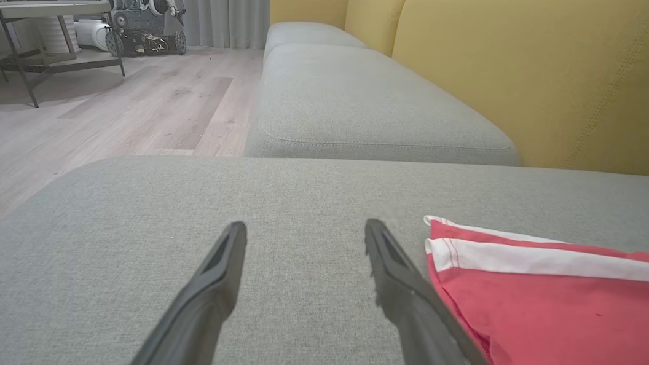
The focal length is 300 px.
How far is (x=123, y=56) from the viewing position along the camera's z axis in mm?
2578

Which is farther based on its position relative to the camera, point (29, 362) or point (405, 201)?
point (405, 201)

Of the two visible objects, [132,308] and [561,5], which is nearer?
[132,308]

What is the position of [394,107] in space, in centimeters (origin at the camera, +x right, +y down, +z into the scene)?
(14.7, -15.8, 66.0)

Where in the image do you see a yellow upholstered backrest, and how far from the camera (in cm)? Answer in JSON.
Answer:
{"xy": [525, 62], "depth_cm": 69.1}

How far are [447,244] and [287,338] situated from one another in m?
0.13

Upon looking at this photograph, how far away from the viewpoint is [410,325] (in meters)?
0.07

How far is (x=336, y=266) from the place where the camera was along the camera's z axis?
0.753 ft

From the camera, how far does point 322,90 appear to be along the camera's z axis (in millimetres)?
721

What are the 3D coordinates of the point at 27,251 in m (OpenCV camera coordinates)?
(-0.247, 0.057, 0.222)

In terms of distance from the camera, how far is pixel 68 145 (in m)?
1.12

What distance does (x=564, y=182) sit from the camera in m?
0.40

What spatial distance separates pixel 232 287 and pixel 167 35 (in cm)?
335.4

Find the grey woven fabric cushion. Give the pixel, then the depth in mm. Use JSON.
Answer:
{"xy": [64, 265], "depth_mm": 211}

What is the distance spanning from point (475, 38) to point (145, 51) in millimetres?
2832

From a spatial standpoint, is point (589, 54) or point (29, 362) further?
point (589, 54)

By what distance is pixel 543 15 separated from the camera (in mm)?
655

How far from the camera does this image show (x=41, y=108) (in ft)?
4.68

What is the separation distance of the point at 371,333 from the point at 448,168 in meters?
0.30
